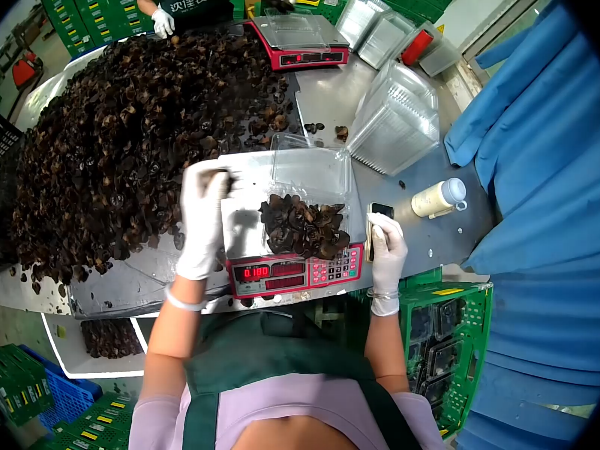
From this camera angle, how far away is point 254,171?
45.7cm

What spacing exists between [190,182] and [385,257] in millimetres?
303

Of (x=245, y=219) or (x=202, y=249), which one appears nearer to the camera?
(x=202, y=249)

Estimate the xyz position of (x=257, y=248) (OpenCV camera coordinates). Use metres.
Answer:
(-0.079, 0.044, 0.419)

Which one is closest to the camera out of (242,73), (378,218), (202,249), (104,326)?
(202,249)

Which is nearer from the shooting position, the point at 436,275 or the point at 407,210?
the point at 407,210

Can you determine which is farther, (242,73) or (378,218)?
(242,73)

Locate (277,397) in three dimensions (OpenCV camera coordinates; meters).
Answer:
(-0.021, 0.177, 0.189)

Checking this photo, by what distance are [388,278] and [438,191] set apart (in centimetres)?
35.1

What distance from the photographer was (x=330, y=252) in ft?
1.362

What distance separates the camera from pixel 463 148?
74.6cm

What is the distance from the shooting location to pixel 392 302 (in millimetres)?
356

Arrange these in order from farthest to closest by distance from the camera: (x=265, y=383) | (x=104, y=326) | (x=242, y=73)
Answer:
(x=104, y=326), (x=242, y=73), (x=265, y=383)

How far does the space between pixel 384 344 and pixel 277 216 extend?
0.980ft

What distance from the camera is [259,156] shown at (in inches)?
18.35

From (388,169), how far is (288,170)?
0.312 metres

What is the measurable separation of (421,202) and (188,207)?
60.4cm

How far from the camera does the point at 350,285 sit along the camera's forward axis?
1.860 ft

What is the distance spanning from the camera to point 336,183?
0.491 meters

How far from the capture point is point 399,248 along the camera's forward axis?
0.337m

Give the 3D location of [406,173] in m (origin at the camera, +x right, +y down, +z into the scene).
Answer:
(0.348, -0.167, 0.687)

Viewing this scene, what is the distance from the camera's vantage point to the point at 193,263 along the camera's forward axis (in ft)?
0.942

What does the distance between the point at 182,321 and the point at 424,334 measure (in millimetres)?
699
